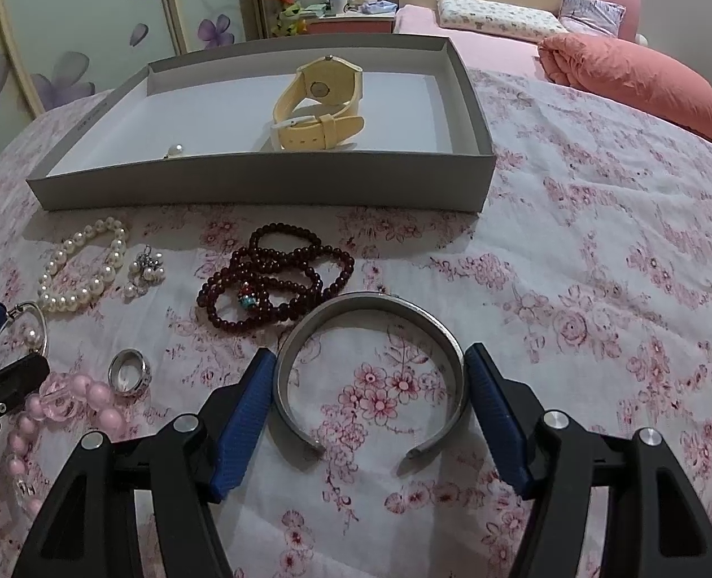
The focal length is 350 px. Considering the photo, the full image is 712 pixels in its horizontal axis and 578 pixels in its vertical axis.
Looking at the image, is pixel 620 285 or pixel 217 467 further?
pixel 620 285

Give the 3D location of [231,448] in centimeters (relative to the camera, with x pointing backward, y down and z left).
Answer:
(-7.6, 4.0, 3.1)

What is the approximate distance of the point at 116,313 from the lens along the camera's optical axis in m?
0.14

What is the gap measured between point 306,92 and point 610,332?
0.23 meters

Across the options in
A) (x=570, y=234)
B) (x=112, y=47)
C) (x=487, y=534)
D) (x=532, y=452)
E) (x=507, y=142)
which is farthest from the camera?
(x=112, y=47)

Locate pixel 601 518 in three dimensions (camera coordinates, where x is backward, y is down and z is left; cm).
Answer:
(-8.0, 8.5, -8.6)

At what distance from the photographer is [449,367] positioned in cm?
12.1

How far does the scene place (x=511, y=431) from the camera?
0.240 ft

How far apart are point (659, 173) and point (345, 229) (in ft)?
0.82

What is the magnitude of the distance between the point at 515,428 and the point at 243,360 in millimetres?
98

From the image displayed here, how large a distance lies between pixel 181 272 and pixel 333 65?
0.16 meters

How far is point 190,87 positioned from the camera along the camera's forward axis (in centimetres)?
28.4

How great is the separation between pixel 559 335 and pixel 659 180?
0.19 meters

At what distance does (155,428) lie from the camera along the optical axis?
0.364 feet

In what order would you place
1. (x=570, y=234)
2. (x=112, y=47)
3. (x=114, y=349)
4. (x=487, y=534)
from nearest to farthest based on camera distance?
(x=487, y=534) < (x=114, y=349) < (x=570, y=234) < (x=112, y=47)

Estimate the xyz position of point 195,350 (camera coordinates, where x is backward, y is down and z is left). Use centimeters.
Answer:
(-13.0, 2.6, 6.5)

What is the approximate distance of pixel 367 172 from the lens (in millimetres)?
147

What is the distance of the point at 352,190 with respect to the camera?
6.21 inches

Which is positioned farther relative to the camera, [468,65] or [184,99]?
[468,65]

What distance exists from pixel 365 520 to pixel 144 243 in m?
0.17

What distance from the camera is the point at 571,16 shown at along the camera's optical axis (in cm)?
115.2

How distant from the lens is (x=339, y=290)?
142 millimetres
